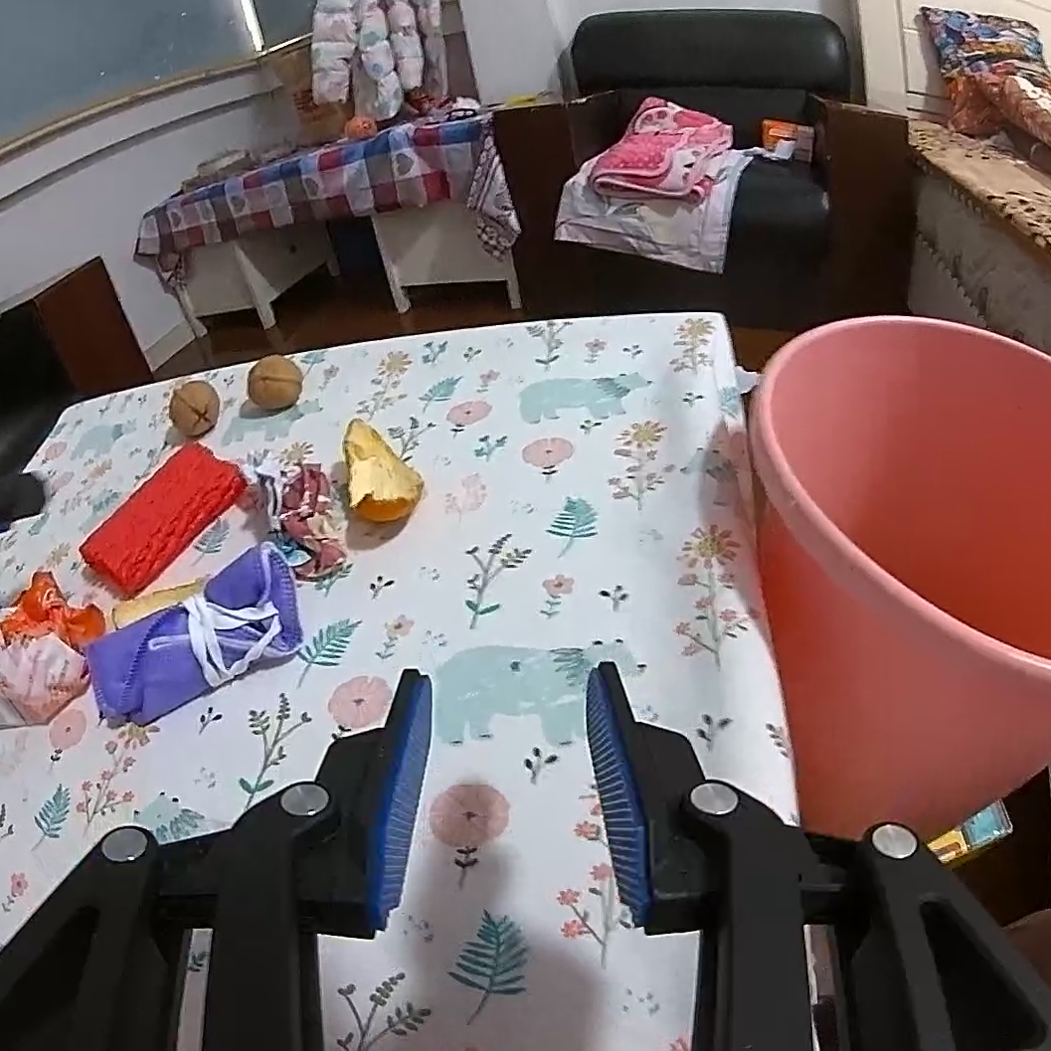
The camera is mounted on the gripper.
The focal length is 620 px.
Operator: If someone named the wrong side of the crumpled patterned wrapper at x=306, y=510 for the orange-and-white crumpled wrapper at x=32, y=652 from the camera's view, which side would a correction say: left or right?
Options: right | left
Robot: left
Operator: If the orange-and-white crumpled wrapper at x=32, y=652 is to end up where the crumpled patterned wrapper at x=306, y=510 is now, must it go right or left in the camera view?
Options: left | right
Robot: right
